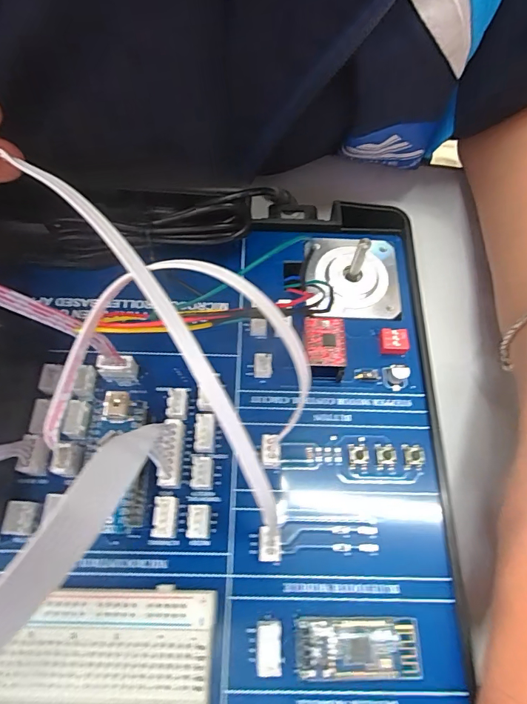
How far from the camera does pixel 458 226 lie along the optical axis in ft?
0.831

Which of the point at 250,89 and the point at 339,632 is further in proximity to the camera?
the point at 250,89

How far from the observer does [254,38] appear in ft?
0.526

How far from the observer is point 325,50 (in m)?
0.158

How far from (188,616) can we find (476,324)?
0.194 metres

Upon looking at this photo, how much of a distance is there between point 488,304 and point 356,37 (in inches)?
5.76

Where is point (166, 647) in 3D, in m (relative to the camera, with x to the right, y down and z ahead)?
(-0.029, 0.087, 0.126)

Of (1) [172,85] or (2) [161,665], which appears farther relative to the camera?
(1) [172,85]

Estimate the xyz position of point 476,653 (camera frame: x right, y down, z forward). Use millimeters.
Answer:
(67, 95, 134)

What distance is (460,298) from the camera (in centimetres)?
23.6

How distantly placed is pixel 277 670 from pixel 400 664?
0.038m

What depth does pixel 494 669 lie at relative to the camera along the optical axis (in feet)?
0.394

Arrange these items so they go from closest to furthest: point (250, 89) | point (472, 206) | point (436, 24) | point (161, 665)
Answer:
point (161, 665) < point (436, 24) < point (250, 89) < point (472, 206)

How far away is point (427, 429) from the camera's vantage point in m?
0.164

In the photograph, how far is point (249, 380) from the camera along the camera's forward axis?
17.2 cm

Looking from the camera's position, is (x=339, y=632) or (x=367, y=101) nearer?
(x=339, y=632)

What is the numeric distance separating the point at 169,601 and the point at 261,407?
72mm

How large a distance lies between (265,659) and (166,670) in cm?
2.9

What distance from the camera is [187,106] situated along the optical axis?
188mm

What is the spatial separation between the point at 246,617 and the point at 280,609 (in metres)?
0.011

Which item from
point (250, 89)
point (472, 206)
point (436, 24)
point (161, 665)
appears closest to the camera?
point (161, 665)

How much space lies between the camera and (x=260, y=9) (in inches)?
5.93

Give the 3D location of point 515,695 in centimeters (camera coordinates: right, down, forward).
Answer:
(6.7, 9.2, 11.4)
